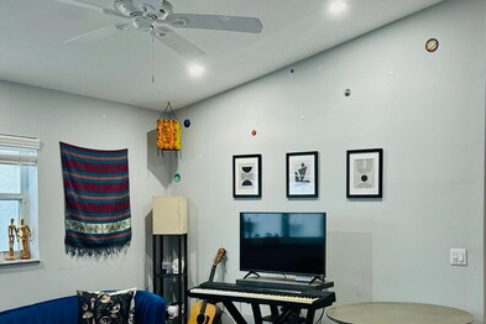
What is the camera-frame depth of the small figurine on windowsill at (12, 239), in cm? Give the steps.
Edges: (12, 218), (12, 260)
Physical span across the view: about 32.7 cm
Span in the image = 260 - 218 = 42 px
Focal length: about 530 px
Depth = focal length * physical span / span in the image = 530 * 32.7 / 42 = 412.6 cm
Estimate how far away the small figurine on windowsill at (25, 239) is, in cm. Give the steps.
Edges: (24, 219), (24, 259)
Physical span across the view: about 32.0 cm
Span in the image = 259 - 219 = 40 px
Depth = focal length * physical span / span in the image = 530 * 32.0 / 40 = 424.0 cm
